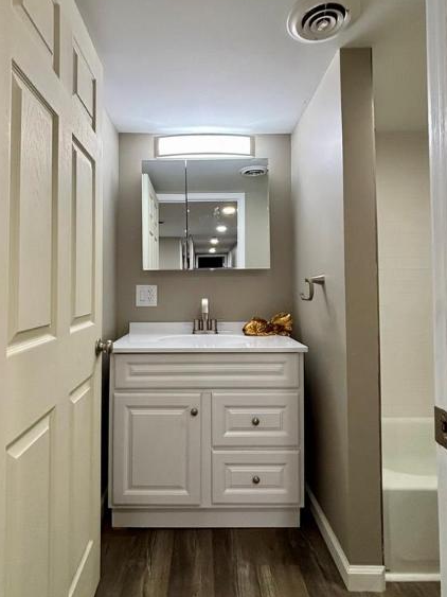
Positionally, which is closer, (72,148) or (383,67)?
(72,148)

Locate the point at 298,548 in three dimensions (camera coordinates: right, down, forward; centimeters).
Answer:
(32, 107, 173)

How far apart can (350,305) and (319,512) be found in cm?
104

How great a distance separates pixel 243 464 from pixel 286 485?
22cm

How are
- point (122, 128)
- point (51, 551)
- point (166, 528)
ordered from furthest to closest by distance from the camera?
1. point (122, 128)
2. point (166, 528)
3. point (51, 551)

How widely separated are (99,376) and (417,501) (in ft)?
4.52

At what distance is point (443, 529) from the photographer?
0.60 meters

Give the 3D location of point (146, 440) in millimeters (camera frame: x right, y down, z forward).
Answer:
(-360, 651, 1779)

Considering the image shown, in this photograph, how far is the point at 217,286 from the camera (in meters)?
2.42

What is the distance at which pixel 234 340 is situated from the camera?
81.7 inches

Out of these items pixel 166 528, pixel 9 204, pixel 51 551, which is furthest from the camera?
pixel 166 528

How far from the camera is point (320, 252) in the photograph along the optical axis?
6.05ft

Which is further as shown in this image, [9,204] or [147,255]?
[147,255]

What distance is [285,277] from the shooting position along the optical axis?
2.44 meters

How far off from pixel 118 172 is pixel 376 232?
1.59 metres

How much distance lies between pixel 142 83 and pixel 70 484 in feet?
5.40

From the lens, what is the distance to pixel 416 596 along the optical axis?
5.00 feet

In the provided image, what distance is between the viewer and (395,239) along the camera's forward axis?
2333mm

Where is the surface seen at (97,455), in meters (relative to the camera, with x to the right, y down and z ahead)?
(-0.45, 0.56, 1.37)

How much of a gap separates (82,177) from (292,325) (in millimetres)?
1586

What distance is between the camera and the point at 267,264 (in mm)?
2391

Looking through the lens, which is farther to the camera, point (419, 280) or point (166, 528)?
point (419, 280)

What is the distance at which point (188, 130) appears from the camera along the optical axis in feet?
7.40
